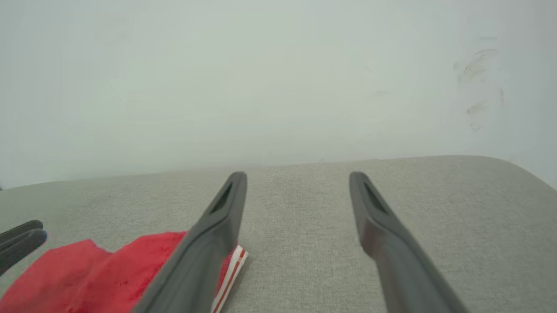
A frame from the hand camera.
> Find the real distance, not the image one, between pixel column 530, row 22 and pixel column 426, row 23.
around 8.2 inches
> Figure out whether pixel column 259, row 57 or pixel column 191, row 293 is nearer the camera.
pixel column 191, row 293
> Could you estimate how far pixel column 530, row 22 is from the camera?
around 18.2 inches
> Is pixel column 426, row 23 or is pixel column 143, row 253 the farther one from the camera?
pixel column 426, row 23
